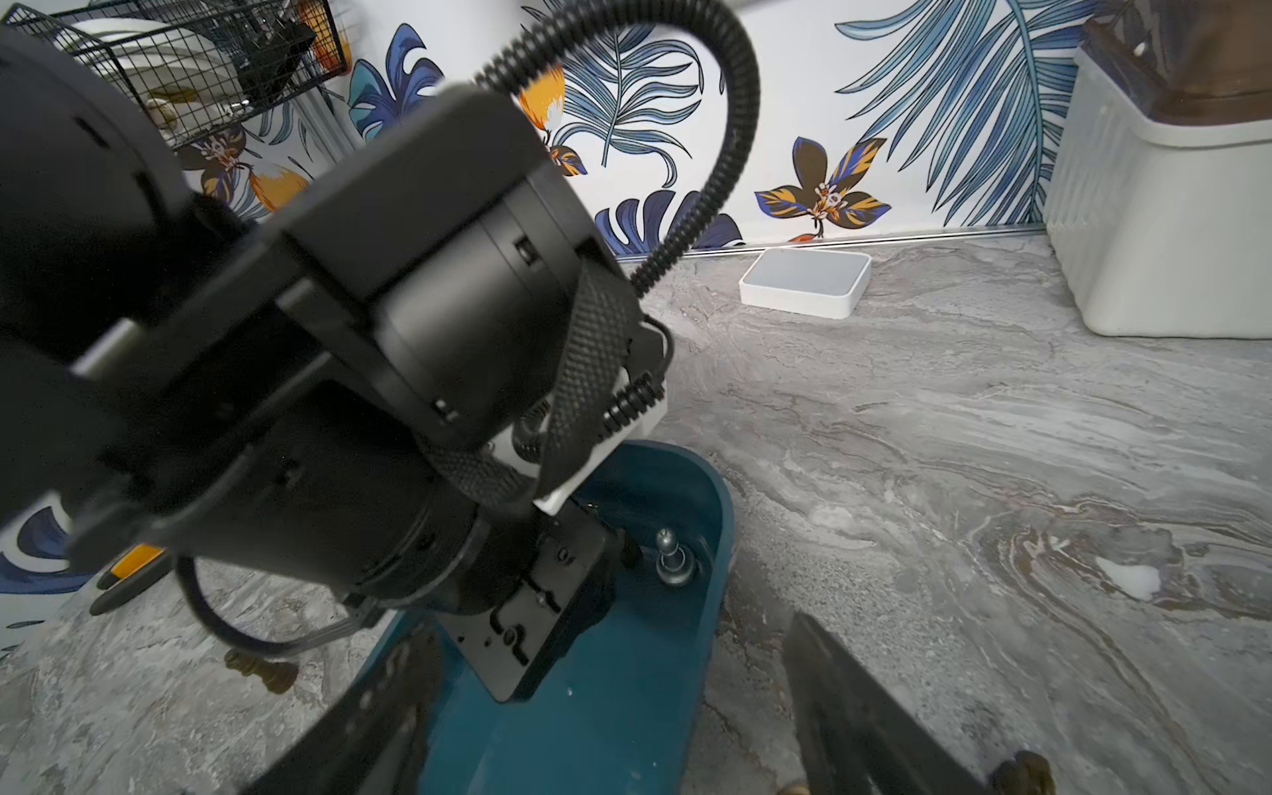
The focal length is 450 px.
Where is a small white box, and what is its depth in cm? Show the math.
Position in the image: (797, 279)
Edges: (742, 276), (864, 287)
Size in the image = sqrt((864 - 742)^2 + (287 - 276)^2) = 122 px
Actual size: about 11.0 cm
Distance = focal length * actual size / size in the image = 450 * 11.0 / 122 = 40.6 cm
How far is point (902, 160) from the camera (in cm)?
45.0
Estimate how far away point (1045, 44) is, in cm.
36.4
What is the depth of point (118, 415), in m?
0.085
